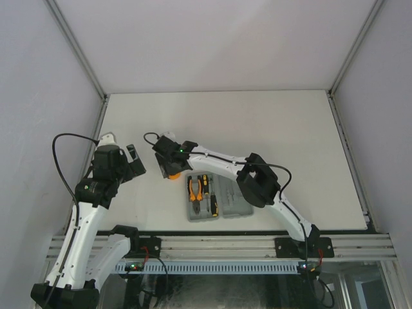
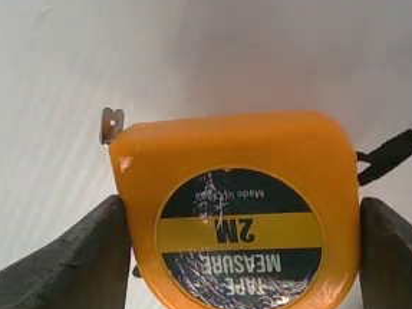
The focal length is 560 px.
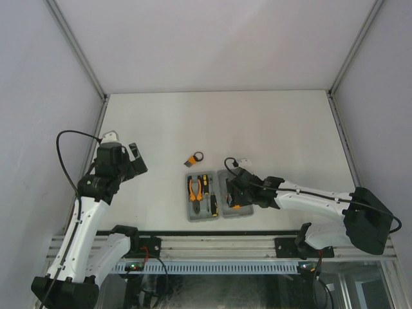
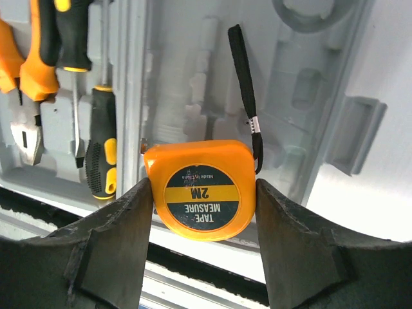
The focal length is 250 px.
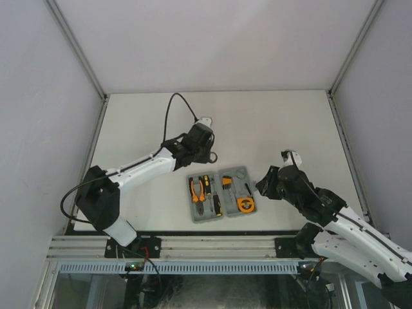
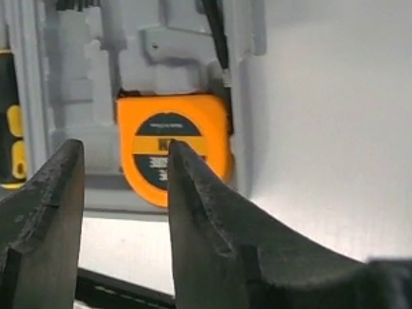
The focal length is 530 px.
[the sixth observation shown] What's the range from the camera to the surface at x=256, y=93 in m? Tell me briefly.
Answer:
0.282 m from the camera.
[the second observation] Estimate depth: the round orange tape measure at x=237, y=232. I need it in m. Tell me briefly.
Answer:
Looks like 0.136 m.
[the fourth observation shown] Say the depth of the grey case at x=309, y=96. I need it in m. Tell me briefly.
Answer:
Looks like 0.150 m.
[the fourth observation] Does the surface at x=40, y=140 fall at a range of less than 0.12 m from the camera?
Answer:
No.
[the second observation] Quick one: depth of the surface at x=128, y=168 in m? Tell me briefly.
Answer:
Close to 0.138 m.
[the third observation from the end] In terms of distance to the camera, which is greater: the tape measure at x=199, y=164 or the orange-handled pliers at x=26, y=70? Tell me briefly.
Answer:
Farther: the orange-handled pliers
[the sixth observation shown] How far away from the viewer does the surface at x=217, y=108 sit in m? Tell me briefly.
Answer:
Approximately 0.266 m.
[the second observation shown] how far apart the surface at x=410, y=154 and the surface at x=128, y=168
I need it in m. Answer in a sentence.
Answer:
The distance is about 0.084 m.
